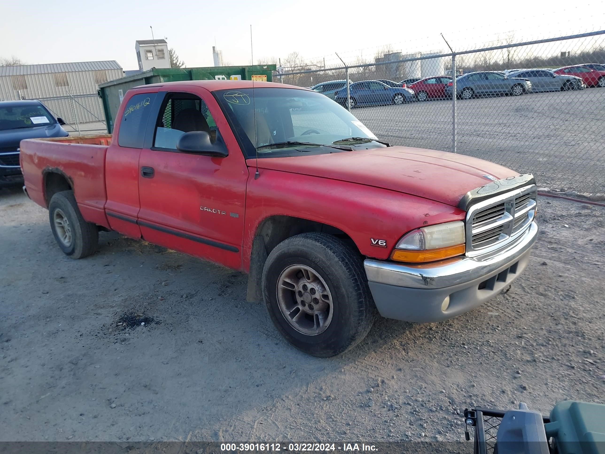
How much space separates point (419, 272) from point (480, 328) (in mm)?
1171

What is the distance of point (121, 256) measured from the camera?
554 centimetres

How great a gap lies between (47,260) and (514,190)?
513 centimetres

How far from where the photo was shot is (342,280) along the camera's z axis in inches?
114

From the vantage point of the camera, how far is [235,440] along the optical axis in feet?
8.19

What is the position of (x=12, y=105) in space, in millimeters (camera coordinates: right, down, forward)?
(-6493, -2727, 10320)

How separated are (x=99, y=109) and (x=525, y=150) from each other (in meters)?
26.6

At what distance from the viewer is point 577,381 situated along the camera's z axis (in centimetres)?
280

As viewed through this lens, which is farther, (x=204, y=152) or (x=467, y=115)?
(x=467, y=115)

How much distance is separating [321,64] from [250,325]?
8.51 metres

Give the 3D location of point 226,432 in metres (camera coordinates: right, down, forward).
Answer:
(-0.42, 1.14, 2.56)

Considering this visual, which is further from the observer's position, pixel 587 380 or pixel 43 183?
pixel 43 183

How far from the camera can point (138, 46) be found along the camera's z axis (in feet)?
149

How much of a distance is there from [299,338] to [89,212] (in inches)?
122

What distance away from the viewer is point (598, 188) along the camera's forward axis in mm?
6883

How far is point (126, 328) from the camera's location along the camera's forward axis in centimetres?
375

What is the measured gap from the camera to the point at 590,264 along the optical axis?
4.41 m

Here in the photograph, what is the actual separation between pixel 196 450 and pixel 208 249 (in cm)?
172

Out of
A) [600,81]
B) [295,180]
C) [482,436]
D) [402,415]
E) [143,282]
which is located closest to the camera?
[482,436]

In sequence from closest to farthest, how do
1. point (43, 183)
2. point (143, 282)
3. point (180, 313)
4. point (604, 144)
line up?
point (180, 313), point (143, 282), point (43, 183), point (604, 144)

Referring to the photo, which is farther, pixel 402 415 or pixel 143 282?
pixel 143 282

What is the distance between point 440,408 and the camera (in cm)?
265

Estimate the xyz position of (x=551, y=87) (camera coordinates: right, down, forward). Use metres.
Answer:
(7.35, -4.11, 13.60)
